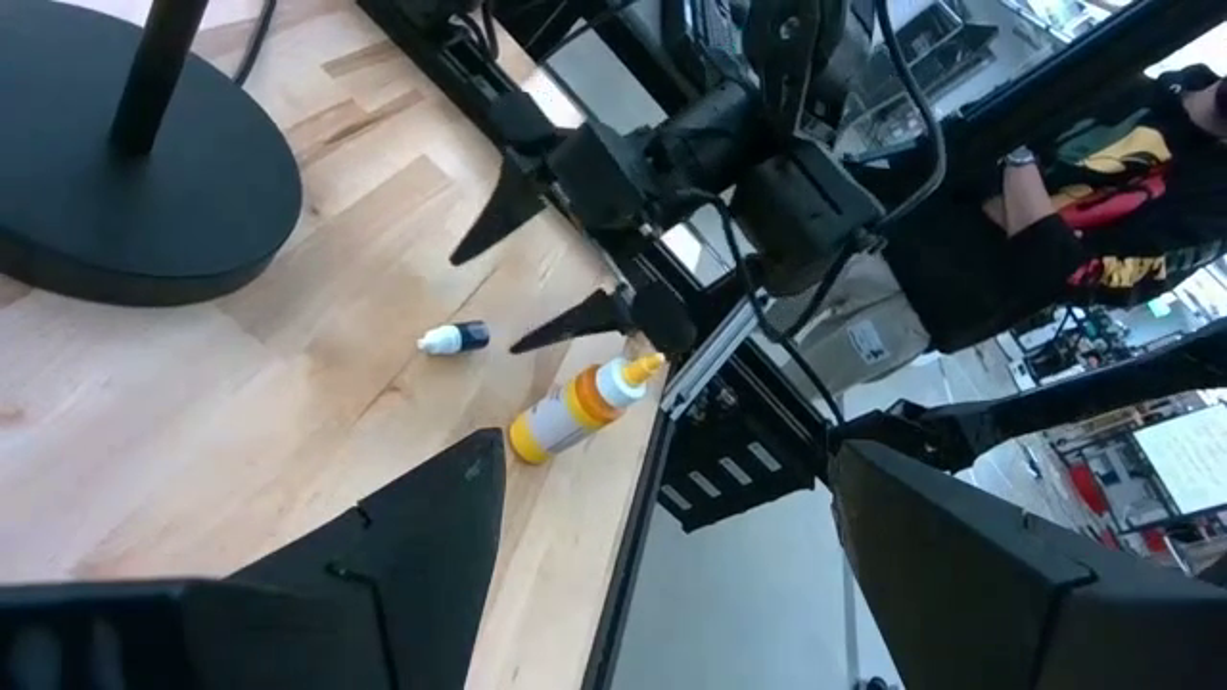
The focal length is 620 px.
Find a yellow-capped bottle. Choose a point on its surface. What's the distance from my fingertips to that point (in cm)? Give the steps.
Where the fingertips would meet: at (676, 459), depth: about 11.0 cm
Yellow-capped bottle: at (585, 403), depth: about 35.6 cm
Ahead = object depth - fingertip depth = 35.6 - 11.0 = 24.6 cm
Right of the fingertips: about -2.9 cm
Down from the fingertips: about 1.1 cm
Distance = sqrt(ahead^2 + right^2 + down^2) = sqrt(24.6^2 + (-2.9)^2 + 1.1^2) = 24.8 cm
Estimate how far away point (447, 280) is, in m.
0.423
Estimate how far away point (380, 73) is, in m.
0.475
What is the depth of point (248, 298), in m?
0.314
